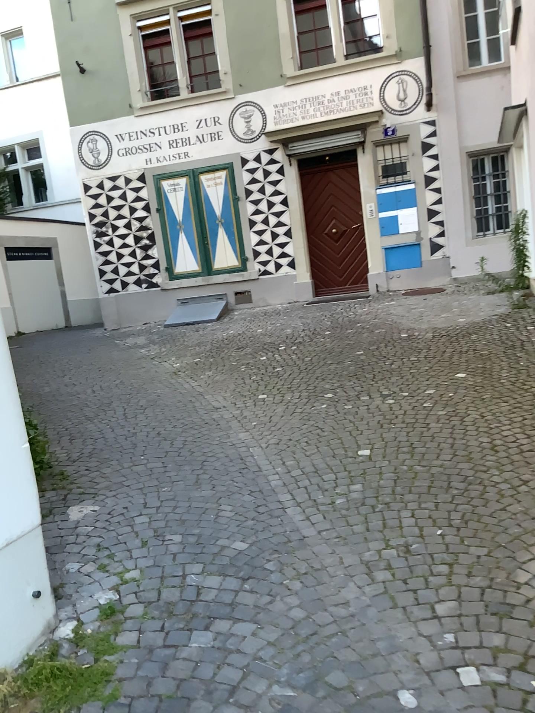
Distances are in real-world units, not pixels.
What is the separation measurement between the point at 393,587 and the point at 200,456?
1.84 metres

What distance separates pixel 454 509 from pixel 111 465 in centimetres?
211

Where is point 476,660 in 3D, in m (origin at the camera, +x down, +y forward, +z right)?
(0.95, 1.82, 0.64)

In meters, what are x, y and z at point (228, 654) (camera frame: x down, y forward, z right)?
(1.00, 1.93, -0.12)

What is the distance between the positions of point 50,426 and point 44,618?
2887 millimetres

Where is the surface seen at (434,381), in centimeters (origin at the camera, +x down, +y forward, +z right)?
(25, 453, 129)

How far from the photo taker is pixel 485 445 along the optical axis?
3.33 metres

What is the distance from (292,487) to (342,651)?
53.0 inches

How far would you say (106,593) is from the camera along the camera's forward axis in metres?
2.32

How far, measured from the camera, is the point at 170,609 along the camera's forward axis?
7.19ft

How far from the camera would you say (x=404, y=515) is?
9.01 ft

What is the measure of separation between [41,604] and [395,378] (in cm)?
335

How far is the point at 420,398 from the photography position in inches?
167

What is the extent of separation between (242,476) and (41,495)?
1118mm

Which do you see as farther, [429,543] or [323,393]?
[323,393]

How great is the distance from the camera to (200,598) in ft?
7.41

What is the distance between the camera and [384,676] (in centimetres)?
178

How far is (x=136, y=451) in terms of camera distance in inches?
157

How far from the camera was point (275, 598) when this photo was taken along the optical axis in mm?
2240
